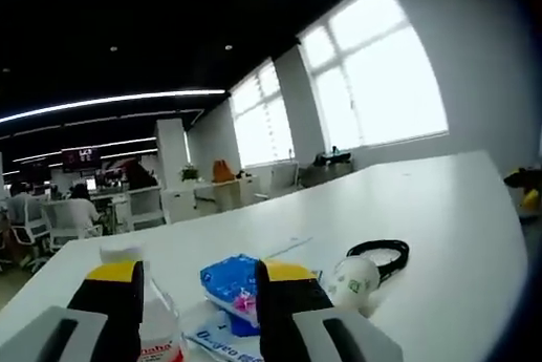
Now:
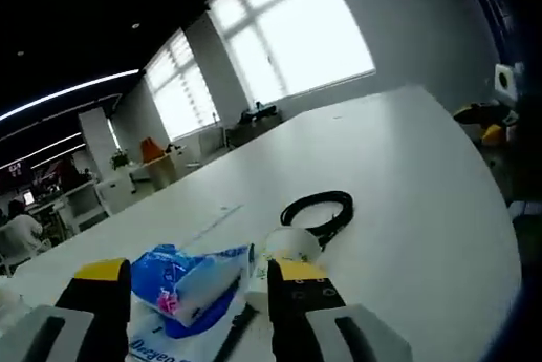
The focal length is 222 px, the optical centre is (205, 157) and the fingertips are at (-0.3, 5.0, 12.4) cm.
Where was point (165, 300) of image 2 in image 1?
[243, 300]
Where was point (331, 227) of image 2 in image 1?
[388, 269]
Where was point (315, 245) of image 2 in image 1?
[374, 280]
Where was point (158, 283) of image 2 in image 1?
[240, 285]
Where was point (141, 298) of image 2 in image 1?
[214, 296]
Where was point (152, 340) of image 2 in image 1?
[217, 334]
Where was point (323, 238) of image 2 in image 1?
[381, 277]
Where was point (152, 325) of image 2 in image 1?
[219, 322]
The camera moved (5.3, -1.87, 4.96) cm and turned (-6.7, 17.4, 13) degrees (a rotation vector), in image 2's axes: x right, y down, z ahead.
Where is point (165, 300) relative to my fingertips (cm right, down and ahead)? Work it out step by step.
Match in image 1: (243, 300)
Lens distortion: too large to triangulate
Estimated depth ≈ 21.1 cm
Right of the camera ≈ -4.6 cm
Down from the camera ≈ 16.2 cm
Offset = (right, down, depth) - fingertips = (-4.6, 16.2, 21.1) - (-0.3, 5.0, 12.4) = (-4.3, 11.2, 8.7) cm
Is that point where the fingertips would close? no
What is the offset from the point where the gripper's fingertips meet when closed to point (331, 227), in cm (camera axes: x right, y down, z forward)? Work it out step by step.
Match in image 1: (388, 269)
Lens distortion: too large to triangulate
Estimated depth ≈ 27.9 cm
Right of the camera ≈ 18.7 cm
Down from the camera ≈ 10.3 cm
Offset = (right, down, depth) - fingertips = (18.7, 10.3, 27.9) - (-0.3, 5.0, 12.4) = (19.0, 5.3, 15.5) cm
Is that point where the fingertips would close? no
